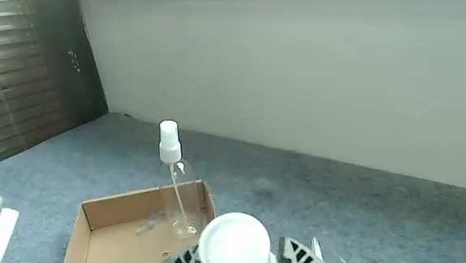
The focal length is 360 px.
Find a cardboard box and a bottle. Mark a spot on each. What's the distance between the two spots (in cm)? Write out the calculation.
Cardboard box: pixel (109, 256), depth ≈ 41.8 cm
Bottle: pixel (181, 201), depth ≈ 41.1 cm
Offset across the image ≈ 10.5 cm
Depth offset = 41.8 - 41.1 = 0.7 cm
Distance = √(offset across the image² + depth offset²) = √(10.5² + 0.7²) = 10.5 cm
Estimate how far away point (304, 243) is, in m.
0.412
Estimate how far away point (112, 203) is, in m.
0.449
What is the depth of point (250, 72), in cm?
55.9
